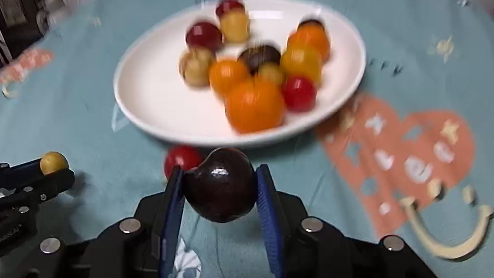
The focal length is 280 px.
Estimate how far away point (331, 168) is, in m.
0.18
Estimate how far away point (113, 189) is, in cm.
20.8
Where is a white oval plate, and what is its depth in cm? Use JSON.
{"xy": [154, 98], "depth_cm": 28.1}
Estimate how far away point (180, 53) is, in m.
0.34
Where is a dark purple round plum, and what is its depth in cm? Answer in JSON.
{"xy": [221, 192], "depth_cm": 10.6}
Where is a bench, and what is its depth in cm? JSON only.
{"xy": [450, 35], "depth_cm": 25.7}
